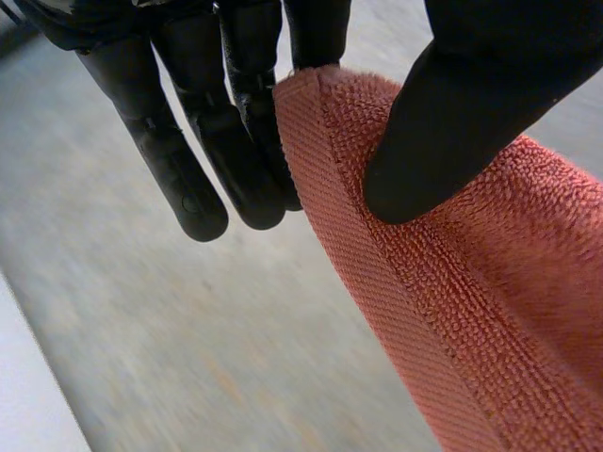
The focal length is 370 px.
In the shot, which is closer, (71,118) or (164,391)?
(164,391)

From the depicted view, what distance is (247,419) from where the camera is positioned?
22.00 inches

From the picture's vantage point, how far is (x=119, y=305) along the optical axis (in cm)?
68.5

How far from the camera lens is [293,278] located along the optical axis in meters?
0.64

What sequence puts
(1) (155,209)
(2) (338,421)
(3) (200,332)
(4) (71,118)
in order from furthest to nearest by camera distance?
(4) (71,118)
(1) (155,209)
(3) (200,332)
(2) (338,421)

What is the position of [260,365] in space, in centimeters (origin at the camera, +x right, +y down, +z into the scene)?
(-6.7, 21.9, 59.0)

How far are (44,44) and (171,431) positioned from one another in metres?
1.19

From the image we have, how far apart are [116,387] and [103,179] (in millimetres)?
457

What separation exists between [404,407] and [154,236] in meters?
0.55

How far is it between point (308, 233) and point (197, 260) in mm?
216

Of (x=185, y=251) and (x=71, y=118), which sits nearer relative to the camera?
(x=185, y=251)

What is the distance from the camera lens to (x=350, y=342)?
58.0 centimetres

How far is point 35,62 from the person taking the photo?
1089mm

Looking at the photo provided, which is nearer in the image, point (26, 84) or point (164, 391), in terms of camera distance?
point (164, 391)

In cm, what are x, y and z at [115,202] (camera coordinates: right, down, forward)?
(-40.4, -5.7, 79.5)

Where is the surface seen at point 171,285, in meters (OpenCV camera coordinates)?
(-0.243, 0.105, 0.682)

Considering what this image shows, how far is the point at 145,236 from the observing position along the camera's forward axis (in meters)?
0.74

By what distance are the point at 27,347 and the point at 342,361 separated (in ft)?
1.86

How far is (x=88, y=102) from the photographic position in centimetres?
96.1

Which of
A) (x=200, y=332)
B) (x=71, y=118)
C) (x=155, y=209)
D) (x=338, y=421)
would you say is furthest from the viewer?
(x=71, y=118)

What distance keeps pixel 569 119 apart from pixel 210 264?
720mm

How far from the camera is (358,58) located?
2.799ft

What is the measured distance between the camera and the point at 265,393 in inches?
22.47
